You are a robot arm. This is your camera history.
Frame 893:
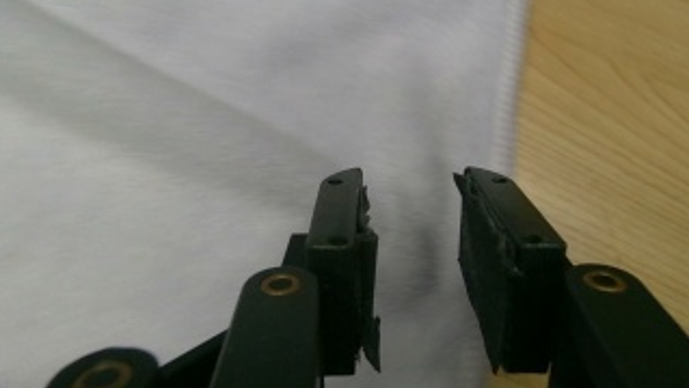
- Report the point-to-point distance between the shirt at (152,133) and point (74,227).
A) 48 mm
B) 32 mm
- B
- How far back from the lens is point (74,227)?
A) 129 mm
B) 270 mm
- A
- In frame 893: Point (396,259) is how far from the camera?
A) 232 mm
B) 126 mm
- B
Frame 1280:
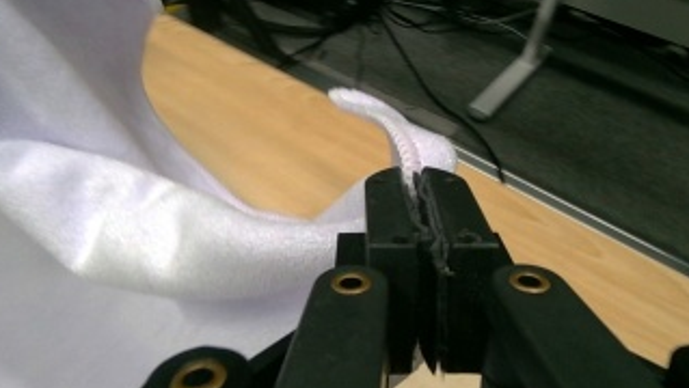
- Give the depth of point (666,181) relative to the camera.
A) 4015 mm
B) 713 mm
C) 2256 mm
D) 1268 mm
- D
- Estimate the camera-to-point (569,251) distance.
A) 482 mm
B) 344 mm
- B
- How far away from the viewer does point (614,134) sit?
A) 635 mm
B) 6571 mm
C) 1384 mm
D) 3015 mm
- C
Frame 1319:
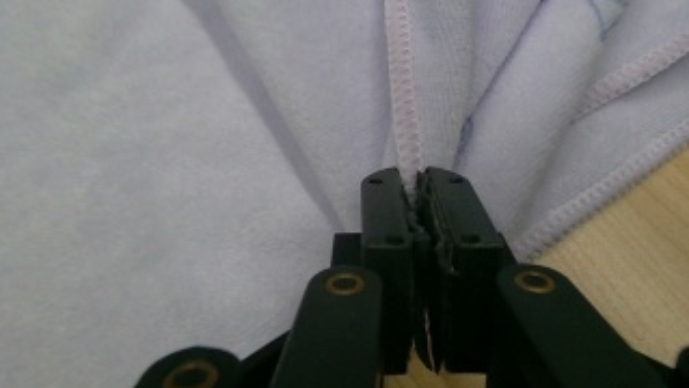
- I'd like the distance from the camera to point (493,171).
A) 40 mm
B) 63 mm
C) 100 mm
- C
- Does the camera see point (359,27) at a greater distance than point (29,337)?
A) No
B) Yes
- B
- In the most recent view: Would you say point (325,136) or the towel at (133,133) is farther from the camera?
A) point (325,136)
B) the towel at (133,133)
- B
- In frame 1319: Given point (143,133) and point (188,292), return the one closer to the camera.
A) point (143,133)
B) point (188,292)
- B
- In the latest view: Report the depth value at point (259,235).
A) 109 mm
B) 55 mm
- A
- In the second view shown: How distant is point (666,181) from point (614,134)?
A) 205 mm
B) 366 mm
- A
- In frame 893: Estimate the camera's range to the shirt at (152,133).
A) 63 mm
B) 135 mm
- B
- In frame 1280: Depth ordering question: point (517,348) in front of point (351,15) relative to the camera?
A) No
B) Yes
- B
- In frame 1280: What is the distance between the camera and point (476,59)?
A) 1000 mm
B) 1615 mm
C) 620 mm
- B
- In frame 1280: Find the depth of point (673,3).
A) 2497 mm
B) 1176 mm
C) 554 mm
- B
